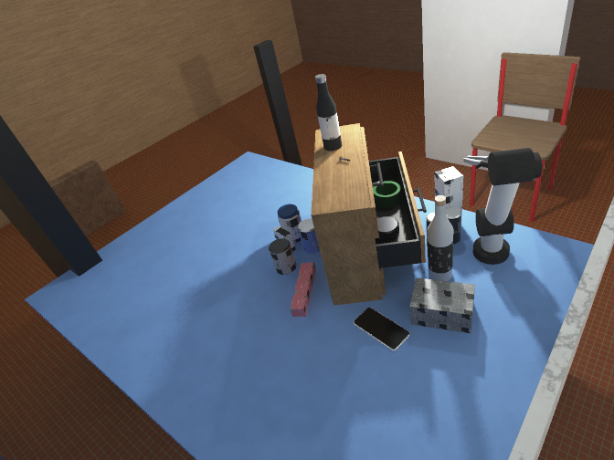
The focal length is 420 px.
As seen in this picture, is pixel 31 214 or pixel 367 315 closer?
pixel 367 315

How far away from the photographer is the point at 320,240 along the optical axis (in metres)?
1.148

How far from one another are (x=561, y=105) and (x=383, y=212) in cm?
164.8

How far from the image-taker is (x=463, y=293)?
3.745ft

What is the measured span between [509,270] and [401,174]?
1.545 ft

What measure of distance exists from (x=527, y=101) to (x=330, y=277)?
1966 millimetres

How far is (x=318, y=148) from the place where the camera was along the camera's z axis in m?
1.373

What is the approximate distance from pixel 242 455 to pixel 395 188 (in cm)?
94.1

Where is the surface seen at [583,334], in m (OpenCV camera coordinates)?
(1.268, 0.481, 1.822)

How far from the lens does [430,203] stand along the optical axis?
161.3 cm

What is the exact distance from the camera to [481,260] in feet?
4.309

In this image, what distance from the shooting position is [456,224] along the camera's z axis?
135.5 cm

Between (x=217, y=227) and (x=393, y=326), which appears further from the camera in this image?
(x=217, y=227)

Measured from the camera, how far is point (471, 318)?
3.583 ft

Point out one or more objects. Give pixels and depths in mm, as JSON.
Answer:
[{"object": "bottle", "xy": [440, 243], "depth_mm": 1193}, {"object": "box", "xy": [302, 289], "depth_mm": 1345}, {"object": "jar", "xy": [290, 220], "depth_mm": 1519}]

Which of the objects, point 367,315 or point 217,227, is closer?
point 367,315

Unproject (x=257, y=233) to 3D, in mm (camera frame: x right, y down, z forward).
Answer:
(-195, 13, 1688)

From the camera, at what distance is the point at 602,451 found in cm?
145.9
